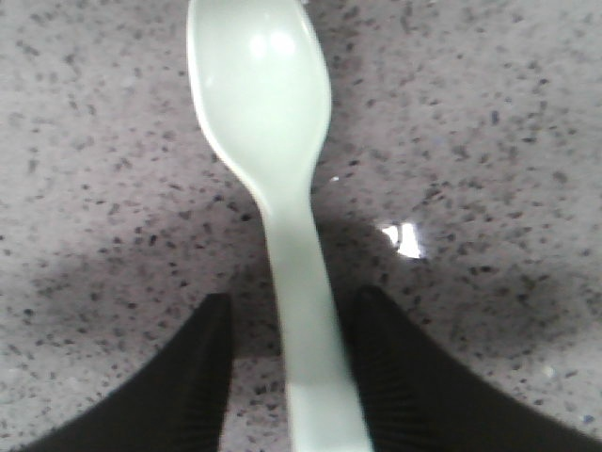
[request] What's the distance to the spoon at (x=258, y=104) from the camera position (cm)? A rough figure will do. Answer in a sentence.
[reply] It's roughly 11 cm from the lens.
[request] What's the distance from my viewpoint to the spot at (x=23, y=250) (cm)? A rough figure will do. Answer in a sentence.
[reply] It's roughly 12 cm from the lens.
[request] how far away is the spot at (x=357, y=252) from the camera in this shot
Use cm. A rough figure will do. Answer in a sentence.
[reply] I'd say 12 cm.
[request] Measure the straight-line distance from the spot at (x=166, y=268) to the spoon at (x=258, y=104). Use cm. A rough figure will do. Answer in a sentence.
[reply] It's about 5 cm.
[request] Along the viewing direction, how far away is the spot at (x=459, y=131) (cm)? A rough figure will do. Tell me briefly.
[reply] 12 cm.
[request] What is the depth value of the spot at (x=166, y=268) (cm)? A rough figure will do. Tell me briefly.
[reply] Somewhere near 12 cm.
